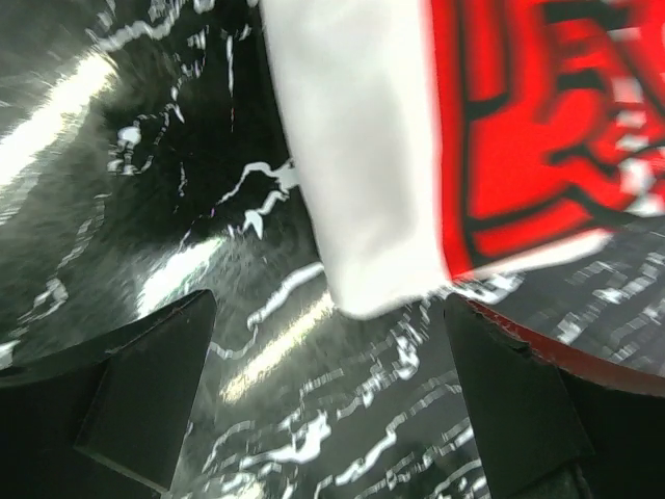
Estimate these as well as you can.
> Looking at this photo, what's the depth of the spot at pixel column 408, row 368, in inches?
around 9.4 inches
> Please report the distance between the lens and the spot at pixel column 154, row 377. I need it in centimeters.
around 9.7 centimeters
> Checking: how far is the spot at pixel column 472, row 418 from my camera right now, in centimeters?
around 12.4 centimeters
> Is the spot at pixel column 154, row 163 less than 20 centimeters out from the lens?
yes
